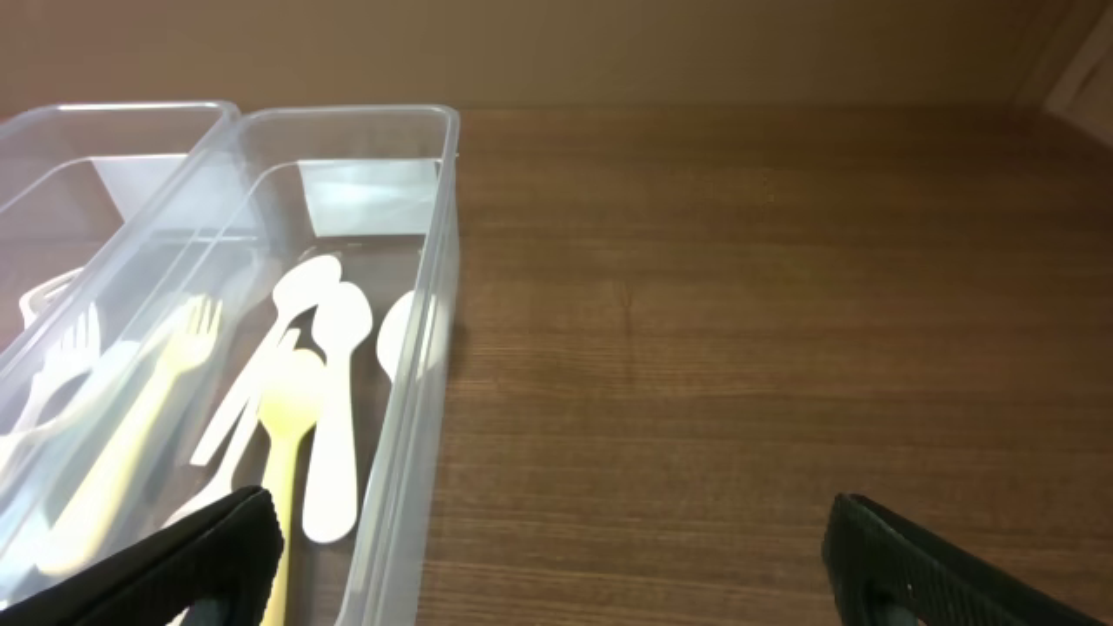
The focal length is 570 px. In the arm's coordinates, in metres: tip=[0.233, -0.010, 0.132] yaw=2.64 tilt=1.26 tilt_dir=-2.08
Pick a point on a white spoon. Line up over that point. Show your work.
White spoon: pixel (341, 320)
Spot straight below the gripper: below the image
Gap right in the image: about -0.121 m
Gap up in the image: about 0.191 m
Image right, in the arm's axes = (cos(yaw), sin(yaw)) = (cos(2.64), sin(2.64)) = (-0.877, 0.481)
Image up, in the arm's axes = (-sin(yaw), cos(yaw)) = (-0.481, -0.877)
Move = gap right * image right + gap up * image up = -0.121 * (-0.877, 0.481) + 0.191 * (-0.481, -0.877) = (0.014, -0.226) m
Goal = tip + move = (0.233, -0.010) + (0.014, -0.226) = (0.247, -0.236) m
Length of the move = sqrt(0.014^2 + (-0.226)^2) = 0.226 m
Lined up to begin with (within 0.02 m)? 0.226 >= 0.02, so no
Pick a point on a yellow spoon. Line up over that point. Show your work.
Yellow spoon: pixel (296, 376)
Spot straight below the gripper: below the image
Gap right in the image: about -0.133 m
Gap up in the image: about 0.149 m
Image right, in the arm's axes = (cos(yaw), sin(yaw)) = (cos(2.64), sin(2.64)) = (-0.877, 0.481)
Image up, in the arm's axes = (-sin(yaw), cos(yaw)) = (-0.481, -0.877)
Move = gap right * image right + gap up * image up = -0.133 * (-0.877, 0.481) + 0.149 * (-0.481, -0.877) = (0.045, -0.195) m
Goal = tip + move = (0.233, -0.010) + (0.045, -0.195) = (0.278, -0.205) m
Length of the move = sqrt(0.045^2 + (-0.195)^2) = 0.200 m
Lined up to begin with (within 0.02 m)? 0.200 >= 0.02, so no
